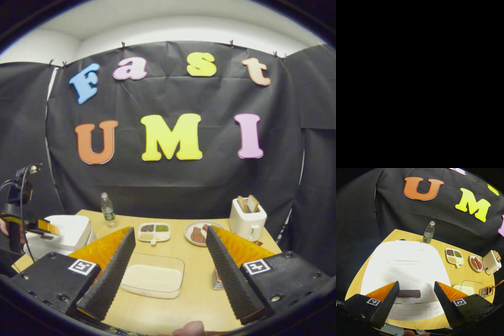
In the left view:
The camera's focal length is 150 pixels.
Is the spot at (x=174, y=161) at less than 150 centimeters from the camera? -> Yes.
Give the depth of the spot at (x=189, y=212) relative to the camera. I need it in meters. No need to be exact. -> Estimated at 0.88 meters.
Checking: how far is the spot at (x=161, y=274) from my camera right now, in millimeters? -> Roughly 377 millimeters.
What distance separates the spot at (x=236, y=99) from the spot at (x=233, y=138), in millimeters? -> It comes to 294 millimeters.
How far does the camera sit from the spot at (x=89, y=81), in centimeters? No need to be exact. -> 76 centimeters, roughly.
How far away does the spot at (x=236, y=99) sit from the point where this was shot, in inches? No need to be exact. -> Roughly 31 inches.
